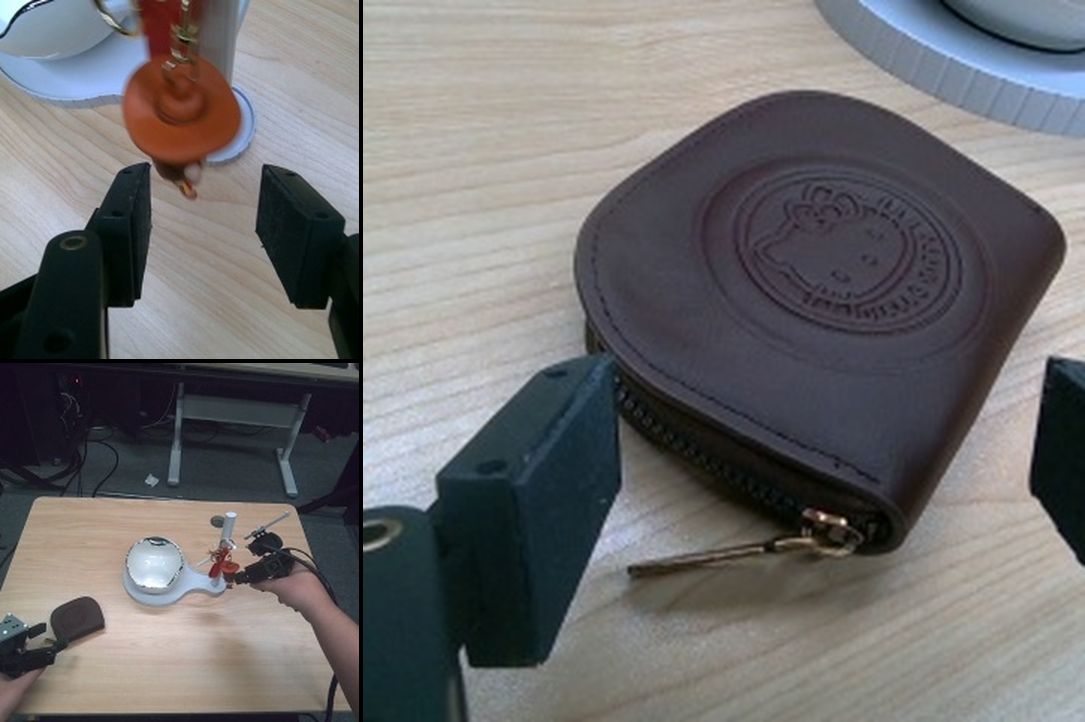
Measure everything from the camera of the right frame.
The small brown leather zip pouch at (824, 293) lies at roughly 0.130 meters from the camera.
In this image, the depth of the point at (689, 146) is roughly 0.150 meters.
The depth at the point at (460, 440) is 0.127 meters.
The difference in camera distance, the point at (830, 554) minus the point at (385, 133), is -0.062 meters.
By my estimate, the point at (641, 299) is 0.123 meters from the camera.
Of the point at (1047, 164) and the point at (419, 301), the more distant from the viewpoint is the point at (1047, 164).
